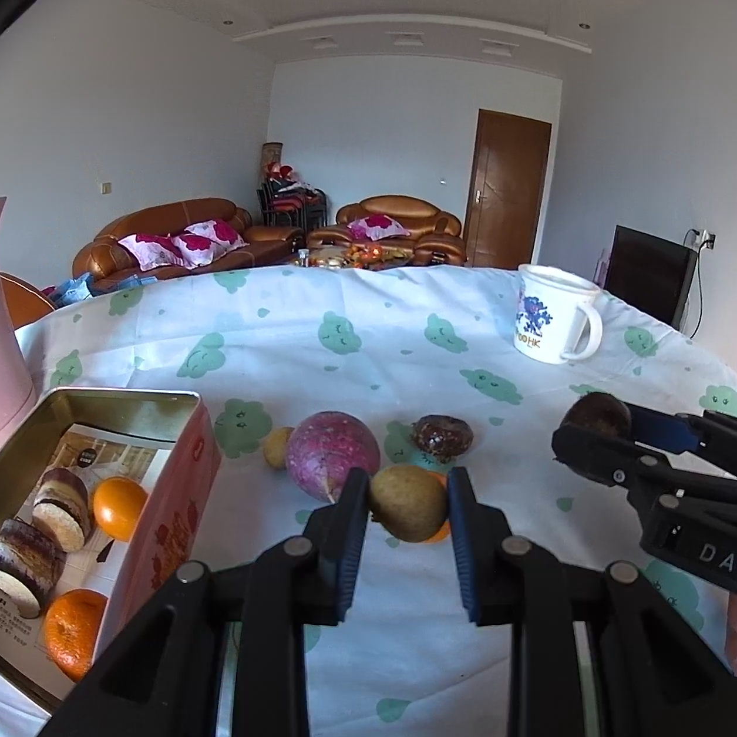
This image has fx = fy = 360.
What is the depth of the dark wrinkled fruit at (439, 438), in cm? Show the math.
Actual span ≈ 3.8 cm
Endpoints: (417, 450), (469, 425)
Span in the image = √((469 − 417)² + (450 − 425)²) = 58 px
Depth = focal length × actual span ÷ span in the image = 360 × 3.8 ÷ 58 = 23.6 cm
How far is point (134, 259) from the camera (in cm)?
171.6
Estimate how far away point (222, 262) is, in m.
2.27
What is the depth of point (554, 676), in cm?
4.0
